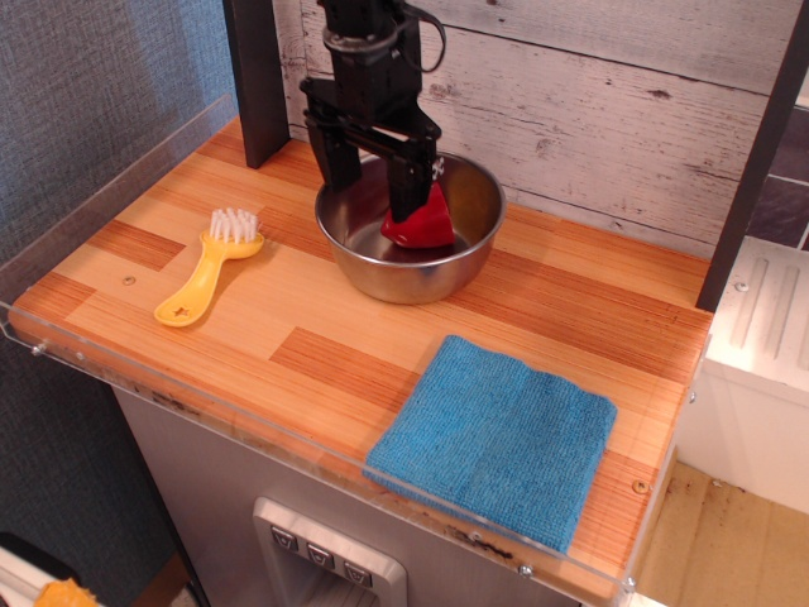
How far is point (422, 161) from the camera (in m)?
0.428
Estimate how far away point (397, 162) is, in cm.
42.8
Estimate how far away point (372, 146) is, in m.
0.450
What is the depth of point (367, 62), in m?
0.402
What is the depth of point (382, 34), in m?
0.400
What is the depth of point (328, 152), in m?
0.469
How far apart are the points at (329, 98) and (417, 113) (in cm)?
5.6
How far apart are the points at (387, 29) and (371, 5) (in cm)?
2.4
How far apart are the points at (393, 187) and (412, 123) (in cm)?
4.0
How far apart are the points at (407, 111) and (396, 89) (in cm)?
1.4
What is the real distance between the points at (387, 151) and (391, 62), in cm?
5.1
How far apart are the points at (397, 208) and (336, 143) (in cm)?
5.9
